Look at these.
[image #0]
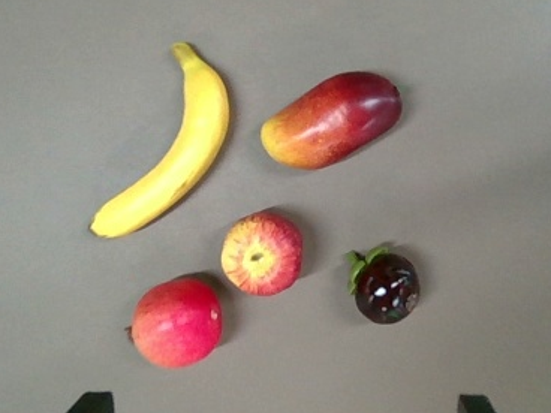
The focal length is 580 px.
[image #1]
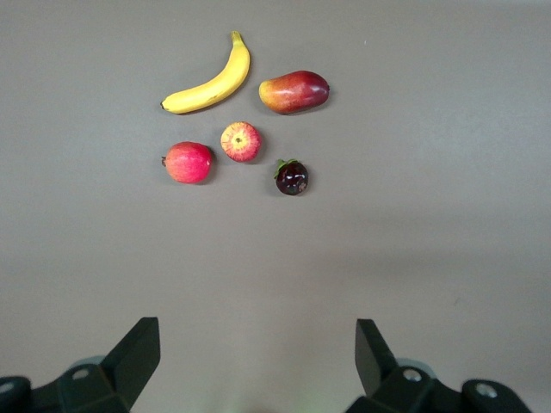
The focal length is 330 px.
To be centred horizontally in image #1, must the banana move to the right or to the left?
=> right
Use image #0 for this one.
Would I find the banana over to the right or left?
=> left
